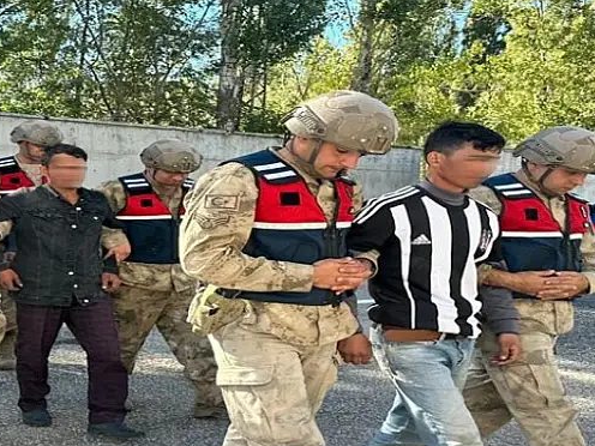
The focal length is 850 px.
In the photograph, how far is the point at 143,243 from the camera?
4.78 metres

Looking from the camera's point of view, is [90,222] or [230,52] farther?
[230,52]

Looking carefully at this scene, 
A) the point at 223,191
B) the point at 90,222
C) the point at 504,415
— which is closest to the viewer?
the point at 223,191

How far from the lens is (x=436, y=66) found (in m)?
30.1

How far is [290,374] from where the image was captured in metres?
2.81

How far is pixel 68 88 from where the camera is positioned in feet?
63.8

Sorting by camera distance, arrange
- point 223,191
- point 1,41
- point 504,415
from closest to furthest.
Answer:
point 223,191
point 504,415
point 1,41

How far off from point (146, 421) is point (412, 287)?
216 centimetres

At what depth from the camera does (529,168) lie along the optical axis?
3729mm

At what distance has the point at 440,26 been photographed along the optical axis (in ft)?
97.5

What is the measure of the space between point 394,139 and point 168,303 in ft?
7.78

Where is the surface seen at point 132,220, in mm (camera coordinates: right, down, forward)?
(-943, -17, 4791)

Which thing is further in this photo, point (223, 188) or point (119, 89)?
point (119, 89)

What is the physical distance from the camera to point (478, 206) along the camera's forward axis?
10.9ft

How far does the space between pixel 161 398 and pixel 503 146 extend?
2.86 metres

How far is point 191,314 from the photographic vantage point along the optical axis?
2.93 m

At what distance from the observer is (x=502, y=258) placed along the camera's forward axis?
354 centimetres

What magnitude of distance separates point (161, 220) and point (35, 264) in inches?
32.5

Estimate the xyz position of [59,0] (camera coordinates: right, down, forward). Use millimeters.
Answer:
(-5220, -4887, 18281)

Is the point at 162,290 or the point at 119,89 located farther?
the point at 119,89

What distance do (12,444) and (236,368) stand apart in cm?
189

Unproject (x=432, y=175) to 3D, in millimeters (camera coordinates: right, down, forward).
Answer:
(490, -175, 3254)

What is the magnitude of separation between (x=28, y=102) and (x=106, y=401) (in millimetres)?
16567
